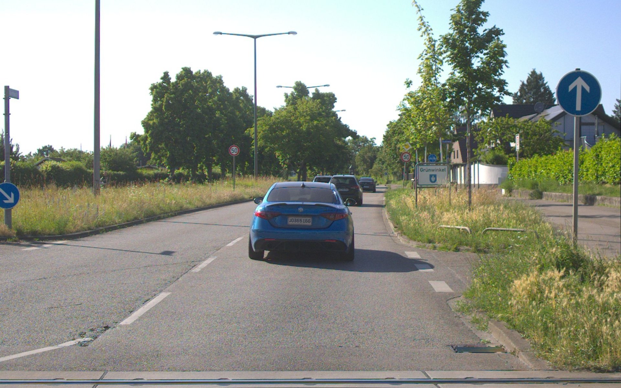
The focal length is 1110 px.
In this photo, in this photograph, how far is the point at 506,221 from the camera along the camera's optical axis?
969 inches

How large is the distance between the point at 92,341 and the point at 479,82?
1855 cm

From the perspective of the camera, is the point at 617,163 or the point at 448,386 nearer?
the point at 448,386

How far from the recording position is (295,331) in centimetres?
1142

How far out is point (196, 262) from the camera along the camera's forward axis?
19526mm

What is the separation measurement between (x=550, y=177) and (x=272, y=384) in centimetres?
4456

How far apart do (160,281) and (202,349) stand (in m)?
6.07

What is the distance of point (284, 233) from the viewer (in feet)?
61.1

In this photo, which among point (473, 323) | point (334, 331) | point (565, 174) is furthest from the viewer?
point (565, 174)

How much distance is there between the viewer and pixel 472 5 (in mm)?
27075

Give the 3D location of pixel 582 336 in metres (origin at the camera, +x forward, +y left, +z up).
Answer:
(9.70, -2.40, -1.28)

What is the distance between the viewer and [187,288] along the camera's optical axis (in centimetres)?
1525

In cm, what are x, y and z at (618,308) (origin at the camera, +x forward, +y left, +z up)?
(1046, -292, -111)

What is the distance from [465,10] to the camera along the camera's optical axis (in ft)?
90.5

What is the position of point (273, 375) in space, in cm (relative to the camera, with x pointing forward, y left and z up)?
(893, 28, -149)

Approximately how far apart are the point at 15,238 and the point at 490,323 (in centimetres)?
1510

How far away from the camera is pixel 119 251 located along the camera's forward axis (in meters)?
21.6

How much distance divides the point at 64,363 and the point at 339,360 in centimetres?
234

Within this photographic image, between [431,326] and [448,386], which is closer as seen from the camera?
[448,386]

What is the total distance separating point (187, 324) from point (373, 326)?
6.49 ft

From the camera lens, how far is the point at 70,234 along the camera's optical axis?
2550cm

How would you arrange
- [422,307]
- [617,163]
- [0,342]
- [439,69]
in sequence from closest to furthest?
[0,342] < [422,307] < [439,69] < [617,163]
